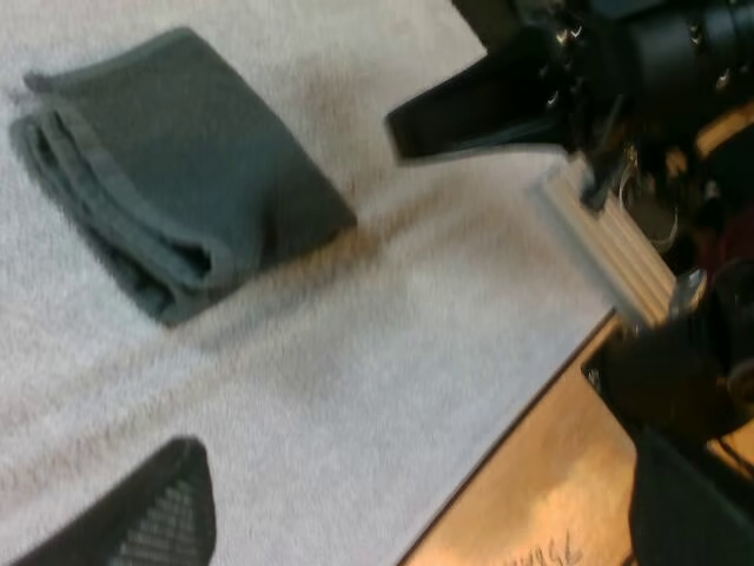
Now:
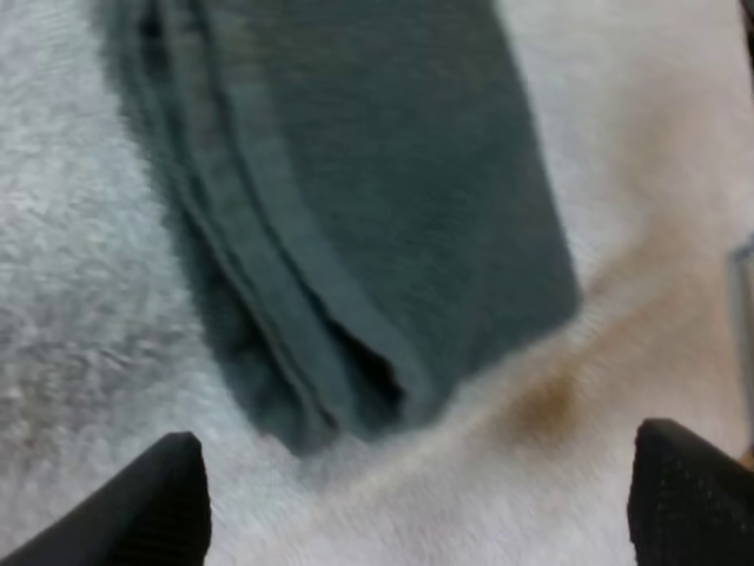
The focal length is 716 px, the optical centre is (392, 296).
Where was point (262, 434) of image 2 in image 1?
[168, 326]
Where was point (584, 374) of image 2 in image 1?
[410, 272]
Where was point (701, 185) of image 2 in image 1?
hidden
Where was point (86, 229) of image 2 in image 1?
[35, 243]
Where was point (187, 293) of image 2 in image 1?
[101, 264]
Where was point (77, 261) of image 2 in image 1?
[35, 258]
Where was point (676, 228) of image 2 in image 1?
[462, 172]
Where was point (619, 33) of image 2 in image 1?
[363, 69]
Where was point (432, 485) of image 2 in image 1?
[303, 347]
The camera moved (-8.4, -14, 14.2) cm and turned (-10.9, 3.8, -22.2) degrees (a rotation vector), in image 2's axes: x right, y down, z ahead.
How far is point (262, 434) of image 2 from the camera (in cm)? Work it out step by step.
In image 1: (168, 326)
Lens distortion: small
Without the rotation = (168, 326) rotated by (10.9, -3.8, 22.2) degrees = (143, 91)
Shift in y = 91 - 434 = -343 px
Pixels from centre = 91 - 296 = -205 px
Depth = (focal length × move down - pixels from centre × move ahead) / shift = (716 × (-14) - (-205) × 14.2) / (-343) = (-10024 - (-2911)) / (-343) = -7113 / (-343) = 20.7 cm
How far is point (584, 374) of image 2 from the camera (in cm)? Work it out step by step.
In image 1: (410, 272)
Lens distortion: small
Without the rotation = (410, 272) rotated by (10.9, -3.8, 22.2) degrees = (398, 136)
Shift in y = 136 - 374 = -238 px
Pixels from centre = 136 - 296 = -160 px
Depth = (focal length × move down - pixels from centre × move ahead) / shift = (716 × (-14) - (-160) × 14.2) / (-238) = (-10024 - (-2272)) / (-238) = -7752 / (-238) = 32.6 cm
